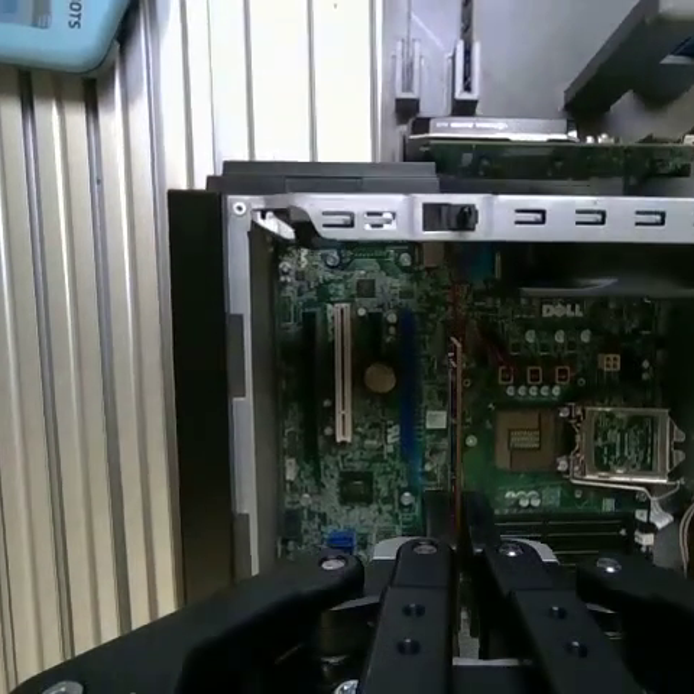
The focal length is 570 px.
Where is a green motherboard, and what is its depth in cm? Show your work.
Location: (370, 314)
Opposite edges: (280, 401), (659, 396)
Size in the image = √((659 - 280)² + (401 - 396)²) = 379 px
Real size ≈ 24.6 cm
Distance = focal length · real size / size in the image = 570 · 24.6 / 379 = 37.0 cm
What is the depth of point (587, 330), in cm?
36.4
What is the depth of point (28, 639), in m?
0.39
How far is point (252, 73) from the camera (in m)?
0.36
